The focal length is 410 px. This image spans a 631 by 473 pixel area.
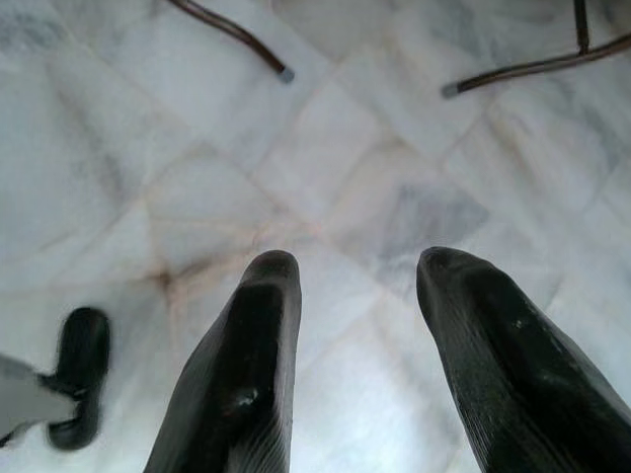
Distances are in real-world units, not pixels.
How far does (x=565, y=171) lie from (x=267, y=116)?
1.995 ft

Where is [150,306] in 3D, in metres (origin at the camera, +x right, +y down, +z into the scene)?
(-0.255, 0.108, 0.634)

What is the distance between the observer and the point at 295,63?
2.623ft

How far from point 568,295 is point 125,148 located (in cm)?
85.0

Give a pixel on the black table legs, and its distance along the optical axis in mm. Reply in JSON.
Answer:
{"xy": [237, 34], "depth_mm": 675}

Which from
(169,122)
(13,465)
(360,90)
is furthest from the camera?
(360,90)

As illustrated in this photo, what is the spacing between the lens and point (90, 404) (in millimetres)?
544

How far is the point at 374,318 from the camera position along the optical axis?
68.4cm

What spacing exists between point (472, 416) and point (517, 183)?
2.733ft

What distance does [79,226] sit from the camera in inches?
25.42

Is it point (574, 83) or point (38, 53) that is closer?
point (38, 53)

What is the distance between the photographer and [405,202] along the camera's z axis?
0.744 metres

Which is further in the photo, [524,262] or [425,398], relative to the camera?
[524,262]

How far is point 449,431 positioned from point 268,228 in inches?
17.42

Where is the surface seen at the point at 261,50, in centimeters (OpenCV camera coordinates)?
(-9.3, -32.2, 70.7)

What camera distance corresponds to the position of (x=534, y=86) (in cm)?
85.7

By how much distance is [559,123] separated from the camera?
847mm

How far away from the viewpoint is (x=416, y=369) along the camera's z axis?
67.6 centimetres
